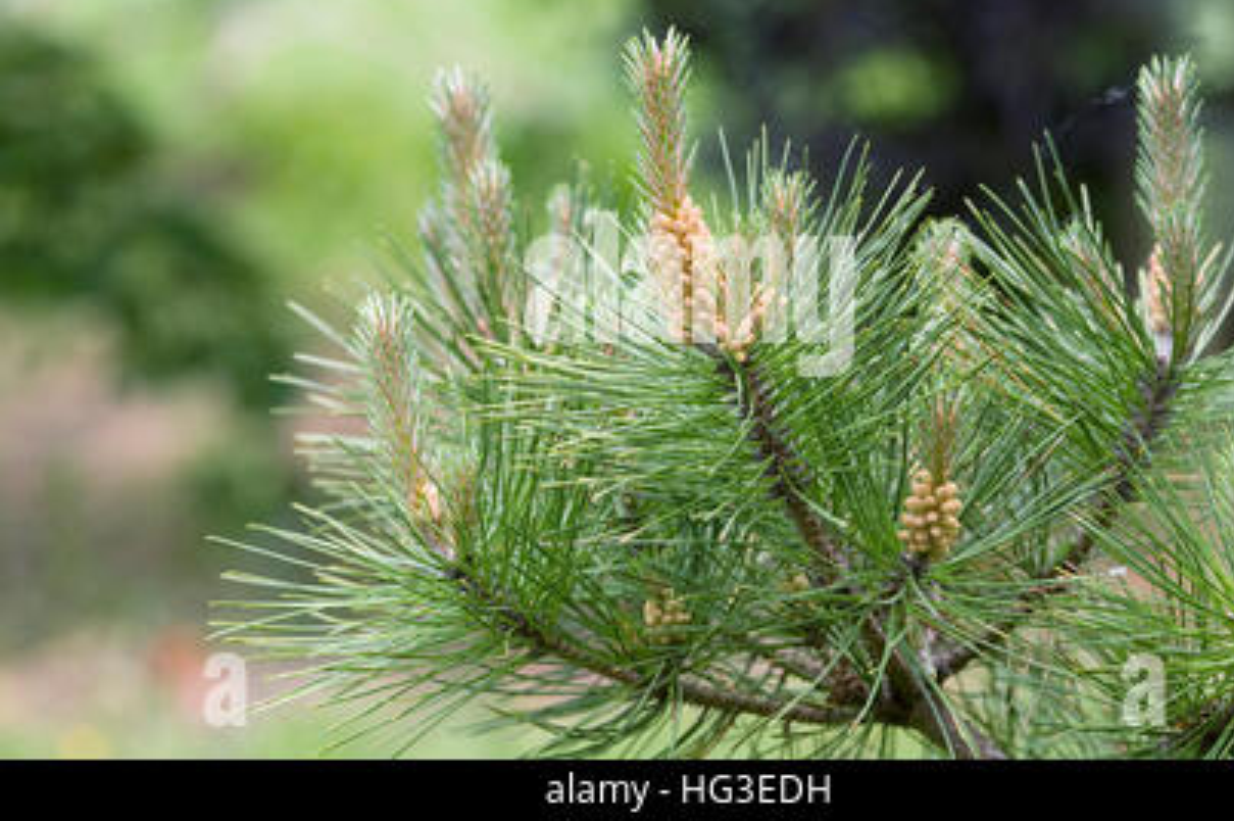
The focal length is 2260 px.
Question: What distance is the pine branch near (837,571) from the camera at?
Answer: Roughly 38.7 in

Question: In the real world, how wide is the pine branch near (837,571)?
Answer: Roughly 0.4 in

